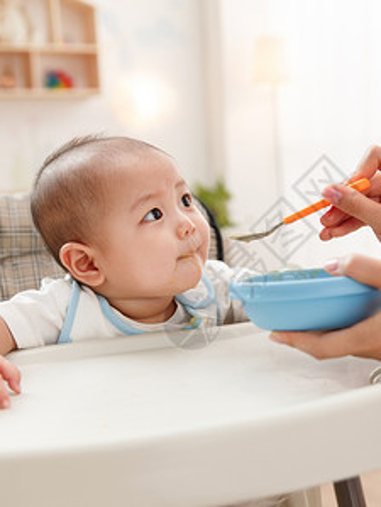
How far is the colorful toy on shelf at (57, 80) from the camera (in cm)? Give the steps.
Edge pixels: (44, 80), (73, 80)
Physical size ~ 15.7 cm
Size in the image = 73 - 44 = 29 px
Focal length ~ 770 px
Depth = focal length * physical size / size in the image = 770 * 15.7 / 29 = 416.9 cm
